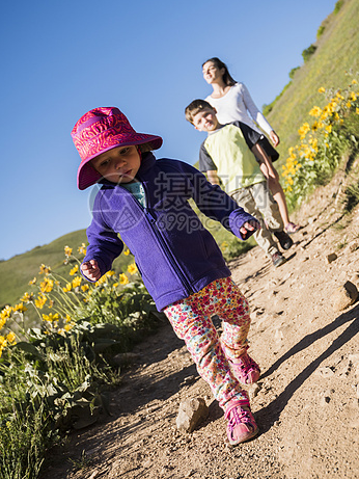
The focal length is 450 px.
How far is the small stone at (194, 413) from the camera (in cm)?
250.8
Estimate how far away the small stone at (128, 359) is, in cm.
433.6
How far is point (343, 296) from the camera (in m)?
2.74
